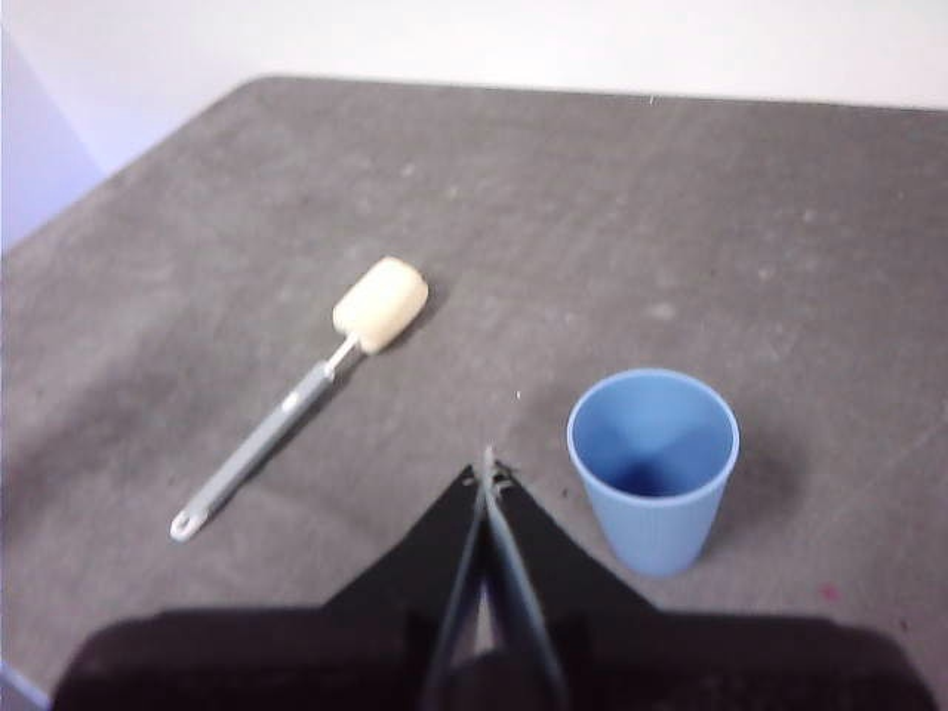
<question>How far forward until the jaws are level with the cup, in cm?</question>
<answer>22.5</answer>
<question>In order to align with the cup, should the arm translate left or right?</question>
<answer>right</answer>
